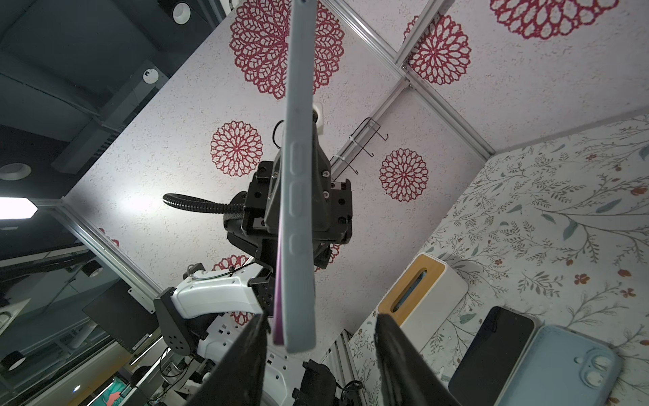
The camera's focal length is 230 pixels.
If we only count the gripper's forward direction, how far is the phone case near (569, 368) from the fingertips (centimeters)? 9.3 cm forward.
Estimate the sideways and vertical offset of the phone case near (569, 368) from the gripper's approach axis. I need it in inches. Shift 11.2 in right and 7.6 in down.
